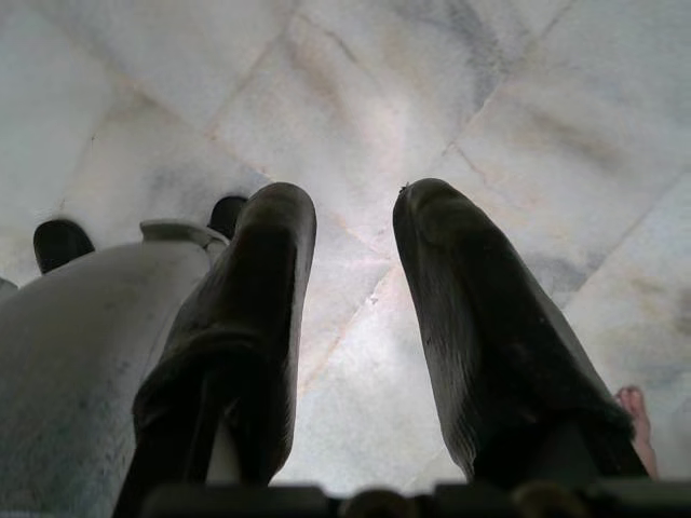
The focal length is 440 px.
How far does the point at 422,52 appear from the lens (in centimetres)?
59.1

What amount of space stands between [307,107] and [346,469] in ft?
1.795

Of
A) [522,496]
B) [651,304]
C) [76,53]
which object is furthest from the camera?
[651,304]

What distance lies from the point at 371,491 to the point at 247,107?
57.5 cm

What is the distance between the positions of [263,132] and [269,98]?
44 mm

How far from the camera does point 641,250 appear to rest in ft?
2.260

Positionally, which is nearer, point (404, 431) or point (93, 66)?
point (93, 66)

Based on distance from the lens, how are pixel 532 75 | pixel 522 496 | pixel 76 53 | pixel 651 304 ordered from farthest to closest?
pixel 651 304
pixel 532 75
pixel 76 53
pixel 522 496

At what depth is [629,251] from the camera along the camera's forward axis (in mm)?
686

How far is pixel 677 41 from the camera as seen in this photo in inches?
25.24

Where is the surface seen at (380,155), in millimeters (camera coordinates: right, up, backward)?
(53, 136, -606)

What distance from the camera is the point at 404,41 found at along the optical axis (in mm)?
586

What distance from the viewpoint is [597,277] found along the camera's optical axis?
68.4 cm

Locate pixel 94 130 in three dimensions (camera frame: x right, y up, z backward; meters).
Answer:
(-0.322, 0.159, -0.557)

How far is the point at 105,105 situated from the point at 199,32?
0.502 feet

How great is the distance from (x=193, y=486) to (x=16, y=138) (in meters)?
0.657

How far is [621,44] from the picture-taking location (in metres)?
0.630

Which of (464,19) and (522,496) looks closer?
(522,496)

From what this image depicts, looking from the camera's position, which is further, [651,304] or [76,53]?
[651,304]

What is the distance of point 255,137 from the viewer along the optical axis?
0.581 metres

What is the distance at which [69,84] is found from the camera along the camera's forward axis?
1.791 feet

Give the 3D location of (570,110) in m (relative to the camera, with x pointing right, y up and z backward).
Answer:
(0.338, 0.211, -0.634)

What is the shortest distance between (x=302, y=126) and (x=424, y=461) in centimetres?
54.9
